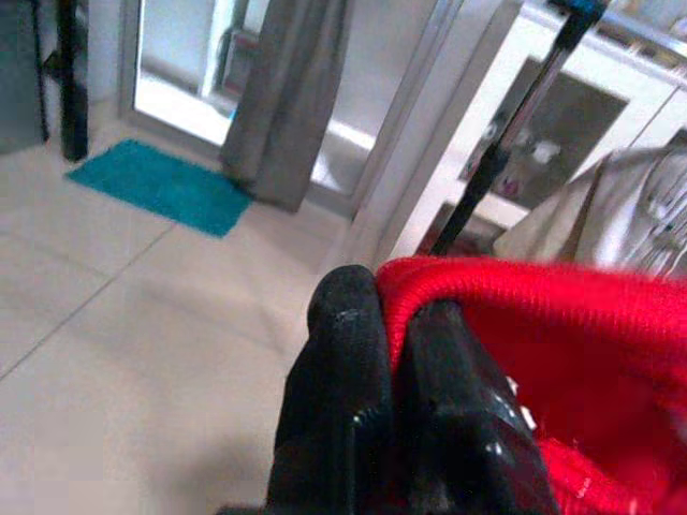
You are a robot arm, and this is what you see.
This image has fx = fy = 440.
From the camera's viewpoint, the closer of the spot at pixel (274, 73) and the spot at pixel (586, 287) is the spot at pixel (586, 287).
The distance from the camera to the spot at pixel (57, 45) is 1.14 m.
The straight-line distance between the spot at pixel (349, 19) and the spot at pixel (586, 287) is 1.21 m.
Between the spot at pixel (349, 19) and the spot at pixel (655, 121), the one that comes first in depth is the spot at pixel (655, 121).
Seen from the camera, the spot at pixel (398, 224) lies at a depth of 1.18 m.
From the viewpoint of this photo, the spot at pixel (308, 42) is 1.14 m away.
